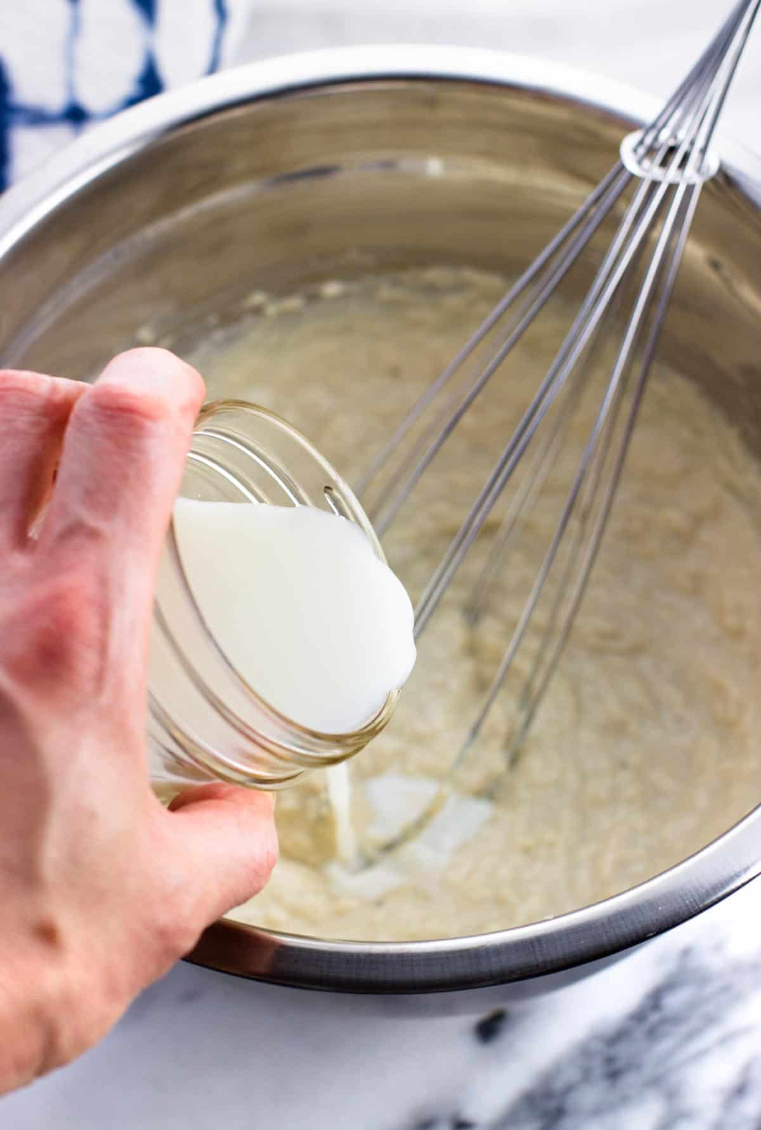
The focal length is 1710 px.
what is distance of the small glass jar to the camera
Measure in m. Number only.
0.282
